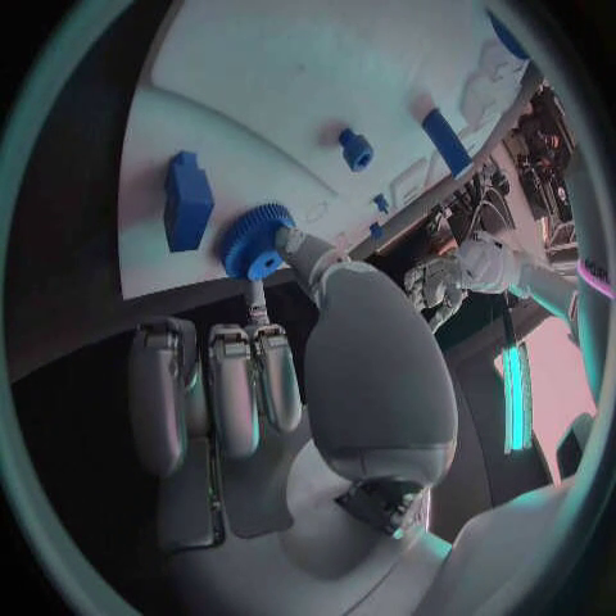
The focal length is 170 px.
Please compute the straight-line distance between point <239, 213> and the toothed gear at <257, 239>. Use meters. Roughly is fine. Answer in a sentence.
The distance separating point <239, 213> and the toothed gear at <257, 239> is roughly 0.02 m.

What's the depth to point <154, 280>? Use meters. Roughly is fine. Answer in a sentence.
Point <154, 280> has a depth from the camera of 0.09 m.

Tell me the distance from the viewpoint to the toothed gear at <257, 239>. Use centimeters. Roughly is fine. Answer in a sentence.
The distance between the lens and the toothed gear at <257, 239> is 11 cm.

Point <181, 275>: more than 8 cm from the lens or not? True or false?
true

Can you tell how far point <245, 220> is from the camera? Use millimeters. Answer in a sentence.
Point <245, 220> appears at a camera distance of 101 mm.

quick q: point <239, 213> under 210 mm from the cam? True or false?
true

